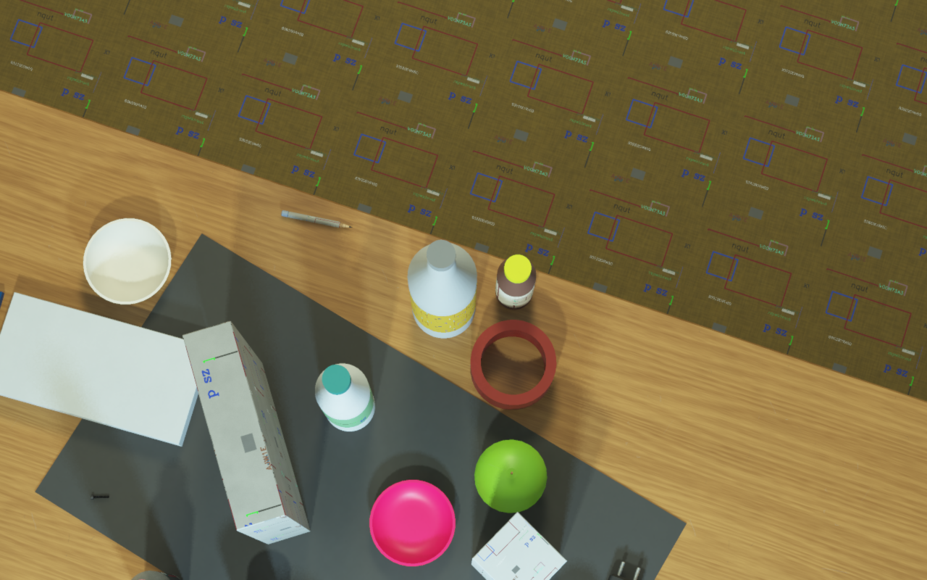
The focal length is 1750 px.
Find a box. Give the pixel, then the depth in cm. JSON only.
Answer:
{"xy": [518, 554], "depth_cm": 185.2}

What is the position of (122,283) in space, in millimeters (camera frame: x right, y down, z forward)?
(-407, -7, 2095)

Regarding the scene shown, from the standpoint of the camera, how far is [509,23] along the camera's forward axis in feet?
10.099

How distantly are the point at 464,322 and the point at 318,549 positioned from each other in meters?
0.314

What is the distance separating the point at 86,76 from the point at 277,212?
3.524 feet

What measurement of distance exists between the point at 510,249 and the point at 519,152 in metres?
0.171

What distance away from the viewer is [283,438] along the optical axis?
205.8 centimetres

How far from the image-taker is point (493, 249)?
9.847 feet

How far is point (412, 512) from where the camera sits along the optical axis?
6.704 feet

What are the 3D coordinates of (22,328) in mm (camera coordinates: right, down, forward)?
(-518, 46, 2062)

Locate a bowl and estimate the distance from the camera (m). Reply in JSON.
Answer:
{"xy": [412, 523], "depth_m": 2.041}

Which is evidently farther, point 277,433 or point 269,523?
point 277,433

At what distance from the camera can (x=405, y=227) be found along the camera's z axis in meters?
2.113

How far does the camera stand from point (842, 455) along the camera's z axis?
6.765 feet

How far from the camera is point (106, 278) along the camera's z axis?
6.866ft

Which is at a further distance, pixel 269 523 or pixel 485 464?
pixel 485 464

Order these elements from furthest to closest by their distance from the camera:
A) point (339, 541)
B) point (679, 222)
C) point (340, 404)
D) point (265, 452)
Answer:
point (679, 222) > point (339, 541) > point (340, 404) > point (265, 452)

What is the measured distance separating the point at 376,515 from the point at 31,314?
470mm

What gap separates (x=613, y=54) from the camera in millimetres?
3068
